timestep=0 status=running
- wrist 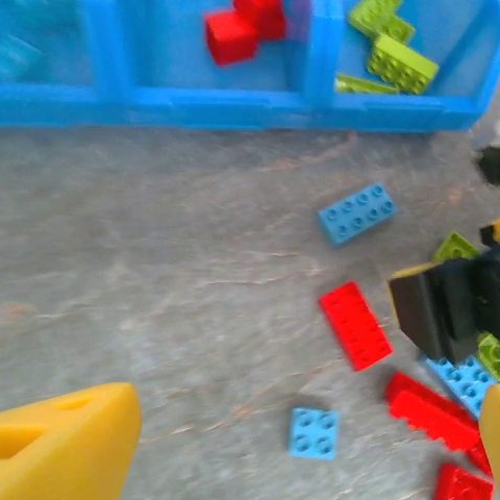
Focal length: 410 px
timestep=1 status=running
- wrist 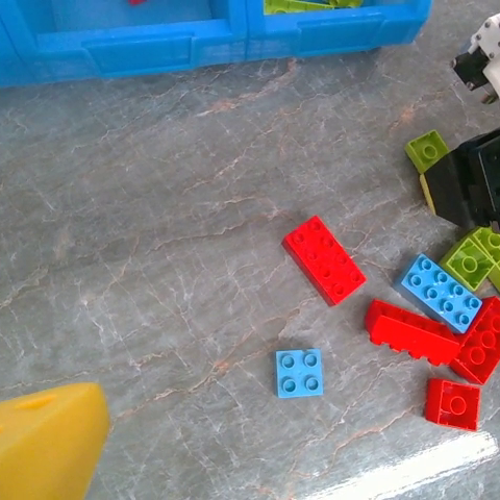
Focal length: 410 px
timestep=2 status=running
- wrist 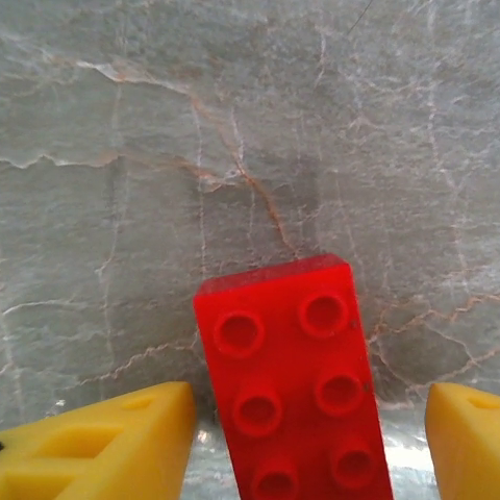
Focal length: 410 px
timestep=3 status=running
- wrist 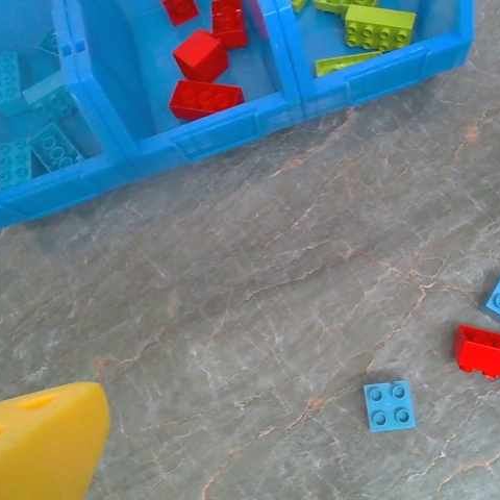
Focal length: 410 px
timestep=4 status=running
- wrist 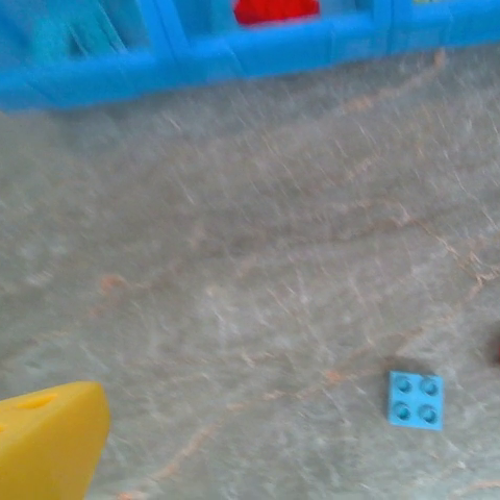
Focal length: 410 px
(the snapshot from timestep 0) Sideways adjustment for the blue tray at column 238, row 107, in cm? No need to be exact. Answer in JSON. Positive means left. {"left_cm": 6}
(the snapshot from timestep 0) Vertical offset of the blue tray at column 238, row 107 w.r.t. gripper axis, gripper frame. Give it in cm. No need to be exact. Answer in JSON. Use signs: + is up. {"up_cm": 3}
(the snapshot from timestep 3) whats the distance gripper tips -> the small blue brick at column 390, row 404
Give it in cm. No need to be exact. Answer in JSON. {"result_cm": 22}
